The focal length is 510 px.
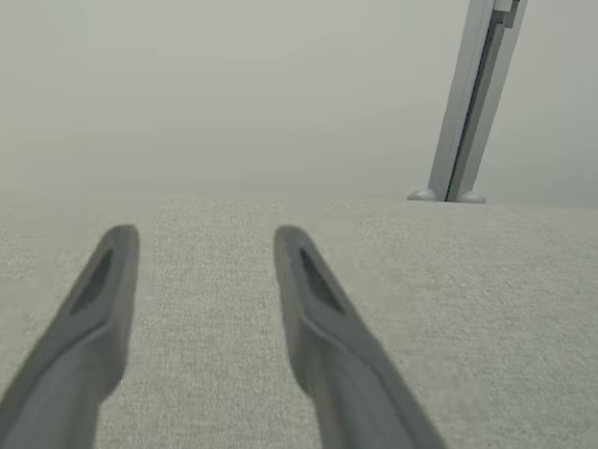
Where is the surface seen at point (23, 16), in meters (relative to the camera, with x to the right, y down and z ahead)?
(-0.365, -0.279, 0.621)

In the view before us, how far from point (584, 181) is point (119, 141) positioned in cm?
67.8

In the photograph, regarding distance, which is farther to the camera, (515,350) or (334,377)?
(515,350)

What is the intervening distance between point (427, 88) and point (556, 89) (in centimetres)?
17.1

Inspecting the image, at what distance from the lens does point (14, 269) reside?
31.5 cm

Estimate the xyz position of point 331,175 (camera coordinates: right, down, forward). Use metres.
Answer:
(0.046, -0.073, 0.764)

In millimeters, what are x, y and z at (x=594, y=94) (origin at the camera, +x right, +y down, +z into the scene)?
(389, -175, 731)

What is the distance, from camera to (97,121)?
0.699 m

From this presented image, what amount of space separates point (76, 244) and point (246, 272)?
128mm

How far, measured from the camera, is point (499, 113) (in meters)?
0.738

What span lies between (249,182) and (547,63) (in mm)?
424

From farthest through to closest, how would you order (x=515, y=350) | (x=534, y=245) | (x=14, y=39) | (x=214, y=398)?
(x=14, y=39) > (x=534, y=245) > (x=515, y=350) > (x=214, y=398)

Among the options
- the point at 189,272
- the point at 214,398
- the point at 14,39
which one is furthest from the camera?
the point at 14,39

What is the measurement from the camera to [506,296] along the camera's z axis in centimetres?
33.3

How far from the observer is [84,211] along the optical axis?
0.399 metres

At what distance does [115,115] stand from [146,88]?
2.50 inches

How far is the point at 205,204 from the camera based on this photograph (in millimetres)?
424

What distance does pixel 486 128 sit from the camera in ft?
2.458

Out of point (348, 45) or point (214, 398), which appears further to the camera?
point (348, 45)

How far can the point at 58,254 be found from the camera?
338mm

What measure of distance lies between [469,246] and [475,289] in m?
0.057

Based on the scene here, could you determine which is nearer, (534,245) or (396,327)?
(396,327)

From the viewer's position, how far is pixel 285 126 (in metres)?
0.722
